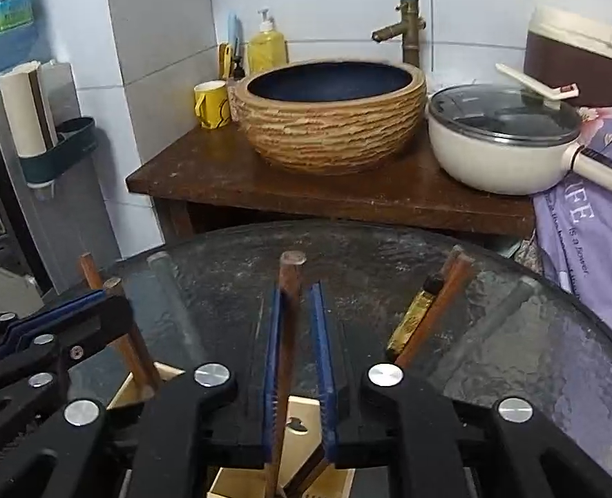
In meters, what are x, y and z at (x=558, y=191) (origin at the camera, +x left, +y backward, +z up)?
(-0.426, -0.621, 0.080)

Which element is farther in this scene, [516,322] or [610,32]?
[610,32]

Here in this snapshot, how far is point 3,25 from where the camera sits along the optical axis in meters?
0.61

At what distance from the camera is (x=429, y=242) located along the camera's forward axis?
0.59m

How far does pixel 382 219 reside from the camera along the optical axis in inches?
27.19

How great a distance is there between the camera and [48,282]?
2.832ft

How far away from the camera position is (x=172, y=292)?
1.795 feet

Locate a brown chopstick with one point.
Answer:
[284, 359]

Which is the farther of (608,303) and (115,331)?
(608,303)

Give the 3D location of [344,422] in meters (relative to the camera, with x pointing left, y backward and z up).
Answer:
(-0.007, -0.074, -0.032)

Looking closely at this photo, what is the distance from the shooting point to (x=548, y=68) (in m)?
0.68

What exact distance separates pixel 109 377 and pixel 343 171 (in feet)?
1.71

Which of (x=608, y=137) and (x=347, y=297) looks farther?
(x=608, y=137)

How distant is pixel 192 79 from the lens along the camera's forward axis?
3.289ft

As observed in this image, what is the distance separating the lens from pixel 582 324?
427mm

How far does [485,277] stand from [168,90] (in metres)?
0.81

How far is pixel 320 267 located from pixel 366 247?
3.03 inches

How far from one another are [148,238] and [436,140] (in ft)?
2.39
